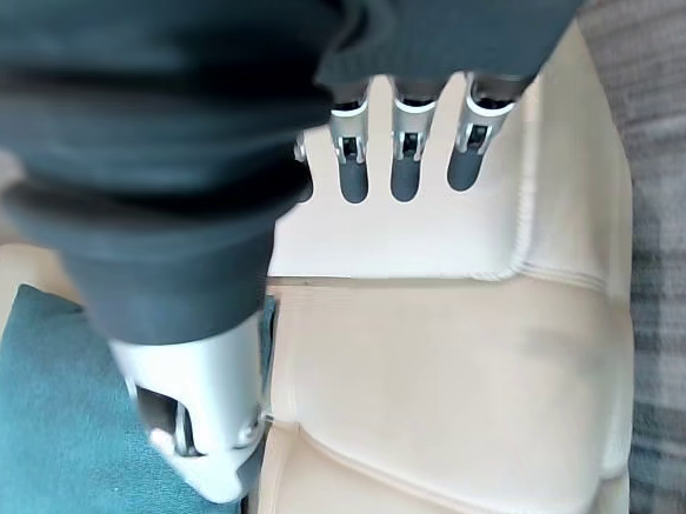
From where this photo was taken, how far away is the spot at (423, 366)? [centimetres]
32.2 centimetres from the camera.

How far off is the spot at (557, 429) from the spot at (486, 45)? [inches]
Looks like 11.3 inches.

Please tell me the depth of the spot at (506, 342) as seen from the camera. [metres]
Depth: 0.286 metres.

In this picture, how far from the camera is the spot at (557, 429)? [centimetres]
About 26.6 centimetres.

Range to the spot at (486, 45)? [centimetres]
Roughly 6.5 centimetres.

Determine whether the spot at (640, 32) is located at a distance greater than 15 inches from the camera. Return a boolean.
True

